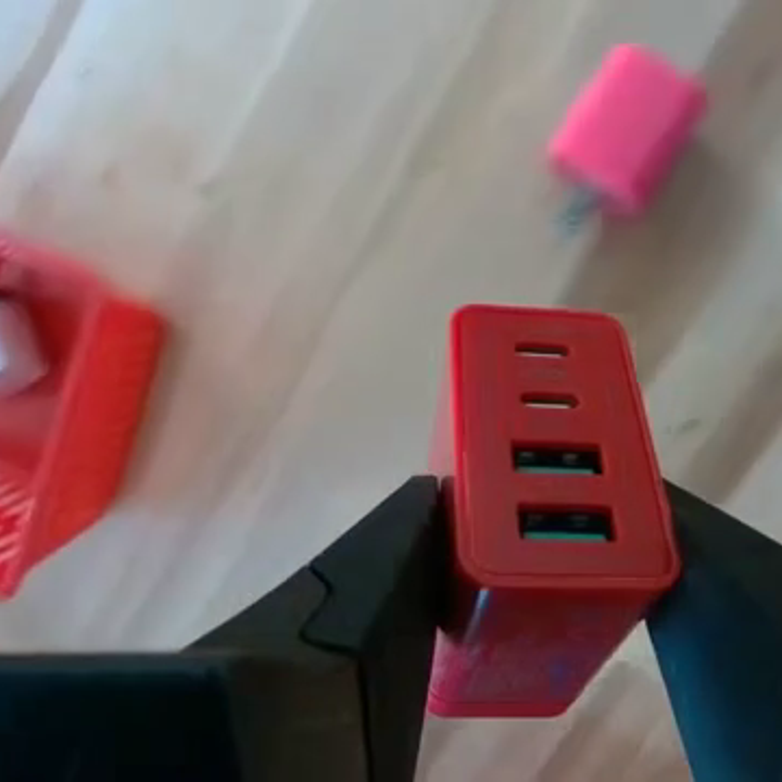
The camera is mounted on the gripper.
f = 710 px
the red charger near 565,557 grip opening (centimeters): 2.7
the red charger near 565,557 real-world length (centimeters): 6.6
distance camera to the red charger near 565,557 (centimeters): 8.3
